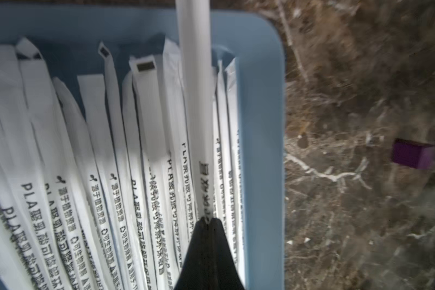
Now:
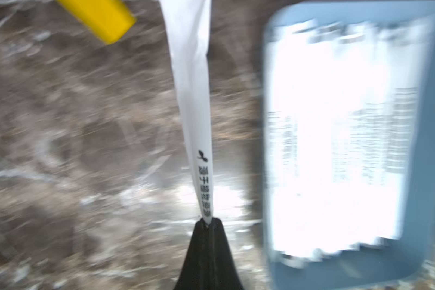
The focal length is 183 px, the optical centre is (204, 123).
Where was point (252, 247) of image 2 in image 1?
out of view
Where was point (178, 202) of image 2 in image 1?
out of view
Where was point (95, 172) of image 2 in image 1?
out of view
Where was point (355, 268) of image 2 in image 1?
out of view
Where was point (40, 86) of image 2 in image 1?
out of view
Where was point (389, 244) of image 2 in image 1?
out of view
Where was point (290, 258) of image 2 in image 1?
out of view
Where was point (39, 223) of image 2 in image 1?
out of view
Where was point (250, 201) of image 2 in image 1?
out of view
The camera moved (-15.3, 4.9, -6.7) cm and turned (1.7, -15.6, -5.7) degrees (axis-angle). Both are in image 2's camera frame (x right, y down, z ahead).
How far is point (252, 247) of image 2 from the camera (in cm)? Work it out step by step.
In image 1: out of view, so can't triangulate
Estimated depth: about 22.7 cm
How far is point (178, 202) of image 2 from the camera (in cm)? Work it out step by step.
In image 1: out of view, so can't triangulate
Estimated depth: about 21.0 cm
